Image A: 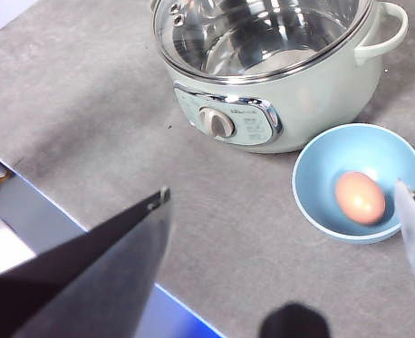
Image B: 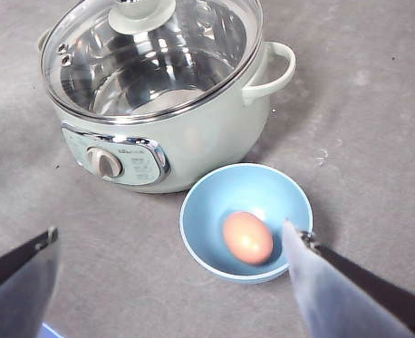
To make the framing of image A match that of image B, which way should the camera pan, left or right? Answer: right
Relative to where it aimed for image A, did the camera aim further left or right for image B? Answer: right
